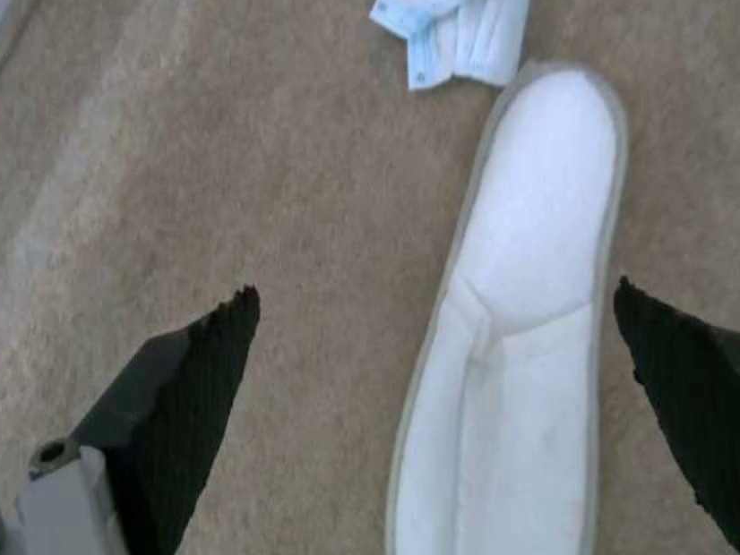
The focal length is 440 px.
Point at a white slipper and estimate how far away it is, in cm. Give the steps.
Pixel: (494, 486)
Edge pixels: (430, 320), (599, 335)
Span in pixels = √((599 - 430)² + (335 - 320)²) = 170 px
True span ≈ 9.8 cm
Depth = focal length · true span / span in pixels = 440 · 9.8 / 170 = 25.4 cm
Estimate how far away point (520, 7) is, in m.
0.295
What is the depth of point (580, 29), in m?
0.294
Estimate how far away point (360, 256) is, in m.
0.308
